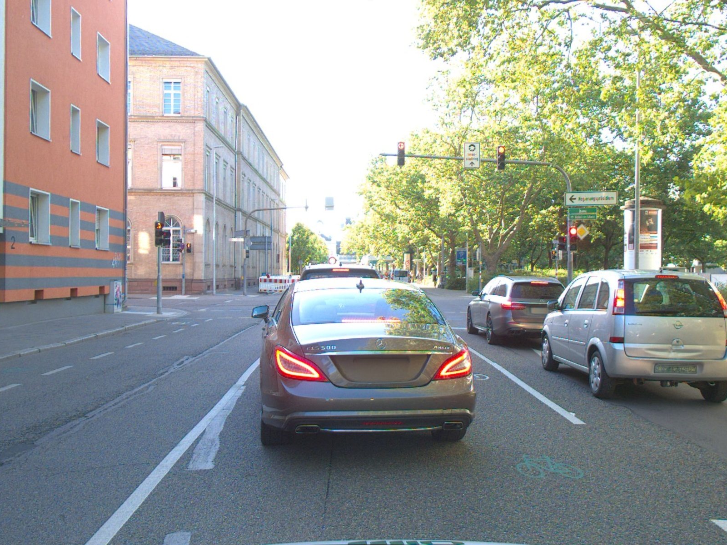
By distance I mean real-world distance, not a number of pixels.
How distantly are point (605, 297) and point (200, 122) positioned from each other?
1490 inches

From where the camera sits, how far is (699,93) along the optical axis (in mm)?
18695

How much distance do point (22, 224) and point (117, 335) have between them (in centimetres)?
372

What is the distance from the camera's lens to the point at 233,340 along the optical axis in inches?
657

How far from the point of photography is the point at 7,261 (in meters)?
18.0

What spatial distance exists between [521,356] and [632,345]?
15.5ft

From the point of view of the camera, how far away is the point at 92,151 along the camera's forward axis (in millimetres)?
23792

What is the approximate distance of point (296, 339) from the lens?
581 centimetres

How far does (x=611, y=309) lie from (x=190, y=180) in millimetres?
37824

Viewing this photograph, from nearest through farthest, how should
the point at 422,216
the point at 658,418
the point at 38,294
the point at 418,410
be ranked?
the point at 418,410
the point at 658,418
the point at 38,294
the point at 422,216

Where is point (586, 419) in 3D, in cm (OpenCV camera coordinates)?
(236, 148, 777)

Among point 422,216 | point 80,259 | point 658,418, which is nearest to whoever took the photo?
point 658,418

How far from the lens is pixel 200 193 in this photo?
145ft

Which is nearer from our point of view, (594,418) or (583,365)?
(594,418)

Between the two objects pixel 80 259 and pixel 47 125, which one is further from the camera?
pixel 80 259

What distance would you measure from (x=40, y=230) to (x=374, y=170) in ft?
170

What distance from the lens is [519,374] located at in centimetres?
1123

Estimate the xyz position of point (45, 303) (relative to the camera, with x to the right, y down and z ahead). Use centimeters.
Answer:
(-895, 82, 2070)

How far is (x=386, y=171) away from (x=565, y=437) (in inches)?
2560

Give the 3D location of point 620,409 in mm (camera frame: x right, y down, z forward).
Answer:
(2971, 1510, 8463)

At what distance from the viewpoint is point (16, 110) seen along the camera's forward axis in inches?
720

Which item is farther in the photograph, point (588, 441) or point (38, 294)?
point (38, 294)

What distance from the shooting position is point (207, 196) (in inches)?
1779
